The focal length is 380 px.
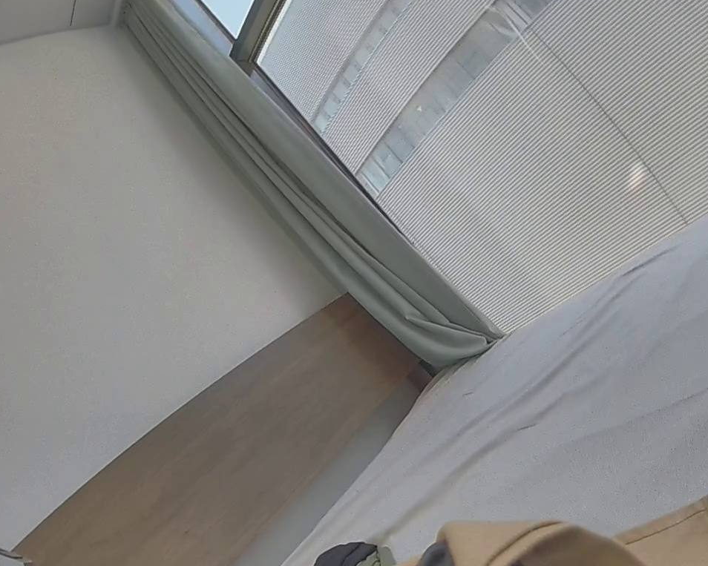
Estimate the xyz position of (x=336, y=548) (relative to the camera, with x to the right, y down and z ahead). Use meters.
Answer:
(-0.053, 0.445, 0.576)

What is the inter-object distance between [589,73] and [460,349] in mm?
931

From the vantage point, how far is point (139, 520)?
81.7 cm

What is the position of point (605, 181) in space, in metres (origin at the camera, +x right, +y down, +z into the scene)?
(0.676, -0.309, 0.913)

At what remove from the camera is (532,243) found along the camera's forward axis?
3.680 feet

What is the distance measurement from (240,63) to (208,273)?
96.6 centimetres

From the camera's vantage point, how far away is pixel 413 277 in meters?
1.315

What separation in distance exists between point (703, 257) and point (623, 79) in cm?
57.9

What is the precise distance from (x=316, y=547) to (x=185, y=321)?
776 mm

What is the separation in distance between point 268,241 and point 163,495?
942 mm

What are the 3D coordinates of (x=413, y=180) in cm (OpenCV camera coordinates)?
(19.4, -35.9, 133.8)

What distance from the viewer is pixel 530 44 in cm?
93.5

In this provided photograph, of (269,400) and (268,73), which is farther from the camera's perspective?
(268,73)

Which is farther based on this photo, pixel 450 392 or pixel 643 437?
pixel 450 392

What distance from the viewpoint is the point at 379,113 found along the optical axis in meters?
1.336

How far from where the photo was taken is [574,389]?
522 mm

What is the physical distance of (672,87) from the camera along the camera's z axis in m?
0.719

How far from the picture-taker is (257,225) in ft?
5.062

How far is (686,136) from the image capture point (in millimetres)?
729

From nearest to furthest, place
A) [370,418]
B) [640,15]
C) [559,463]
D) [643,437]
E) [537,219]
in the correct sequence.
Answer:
[643,437] → [559,463] → [640,15] → [537,219] → [370,418]

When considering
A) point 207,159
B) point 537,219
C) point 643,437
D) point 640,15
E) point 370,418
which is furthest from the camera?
point 207,159

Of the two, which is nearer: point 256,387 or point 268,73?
point 256,387

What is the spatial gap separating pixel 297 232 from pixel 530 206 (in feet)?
2.714
